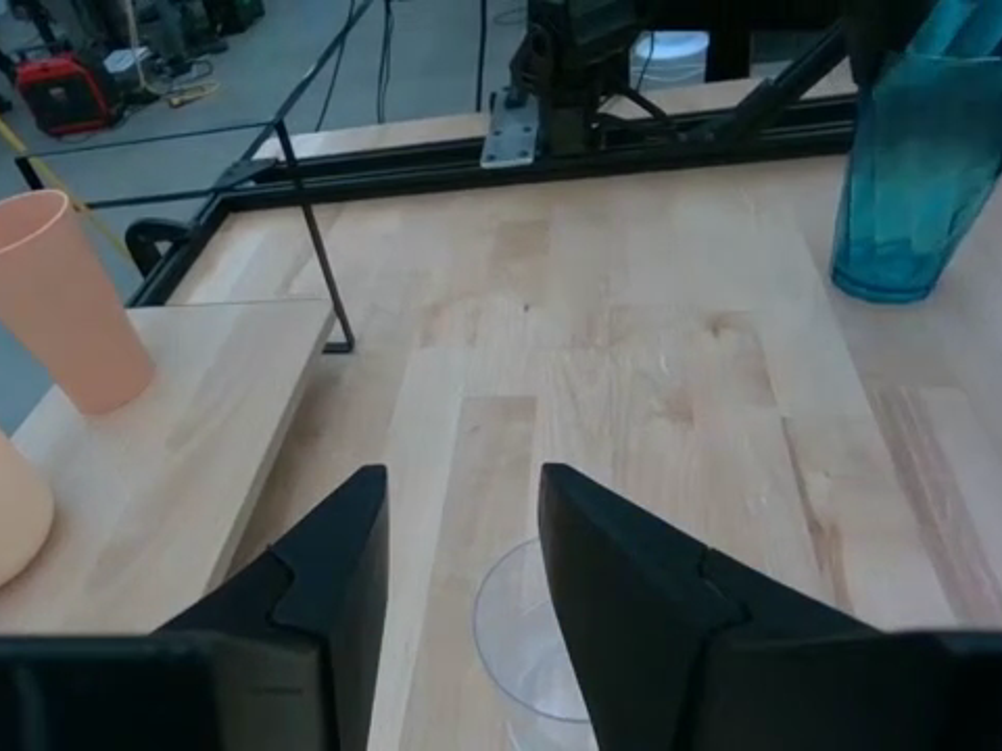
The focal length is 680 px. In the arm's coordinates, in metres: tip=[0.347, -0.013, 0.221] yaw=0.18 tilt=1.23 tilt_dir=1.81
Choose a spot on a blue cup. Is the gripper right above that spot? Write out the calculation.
Blue cup: at (952, 107)
Spot straight below the gripper: below the picture
Gap right in the picture ≈ 0.262 m
Gap up in the picture ≈ 0.283 m
Picture right, in the arm's axes = (cos(yaw), sin(yaw)) = (cos(0.18), sin(0.18)) = (0.984, 0.179)
Picture up, in the arm's axes = (-sin(yaw), cos(yaw)) = (-0.179, 0.984)
Move = gap right × picture right + gap up × picture up = 0.262 × (0.984, 0.179) + 0.283 × (-0.179, 0.984) = (0.207, 0.325) m
Goal = tip + move = (0.347, -0.013) + (0.207, 0.325) = (0.554, 0.312) m
Distance to move = √(0.207² + 0.325²) = 0.385 m
Lined up (within 0.02 m)? 0.385 ≥ 0.02, so no
